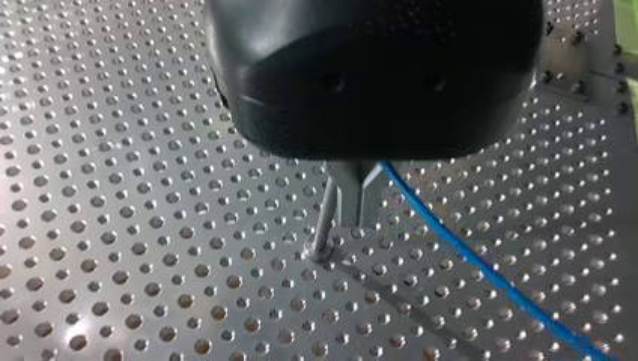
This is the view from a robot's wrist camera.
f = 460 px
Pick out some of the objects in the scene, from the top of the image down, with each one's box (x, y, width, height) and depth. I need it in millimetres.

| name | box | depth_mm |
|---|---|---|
| metal bolt | [570, 30, 15, 15] | 454 |
| metal bolt | [570, 81, 15, 14] | 406 |

